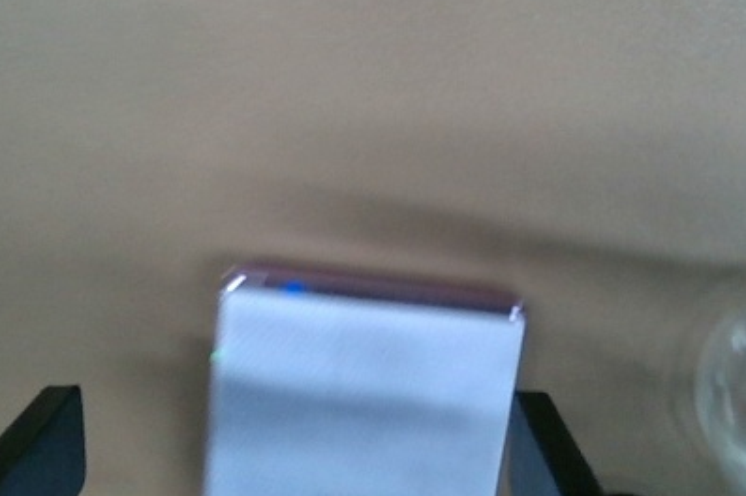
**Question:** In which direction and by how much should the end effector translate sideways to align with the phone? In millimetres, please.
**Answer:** From here, 13 mm right.

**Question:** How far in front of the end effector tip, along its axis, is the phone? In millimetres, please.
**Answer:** Roughly 19 mm ahead of the tips.

